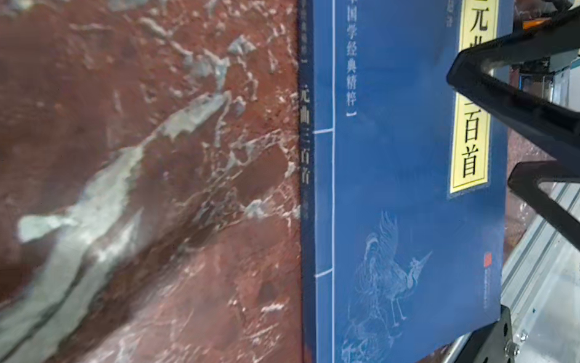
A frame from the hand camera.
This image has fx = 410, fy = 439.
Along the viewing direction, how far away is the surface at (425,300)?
20.2 cm.
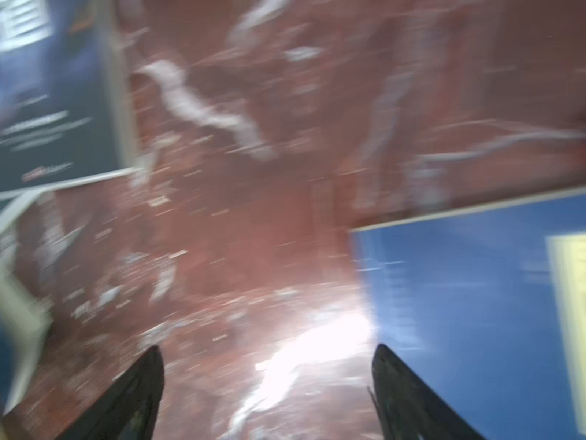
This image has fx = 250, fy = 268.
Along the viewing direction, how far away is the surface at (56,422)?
24.1 cm.
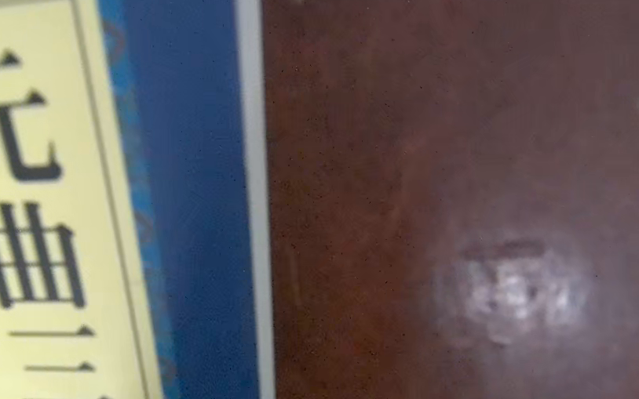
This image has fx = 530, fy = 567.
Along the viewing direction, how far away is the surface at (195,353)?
6.9 cm.
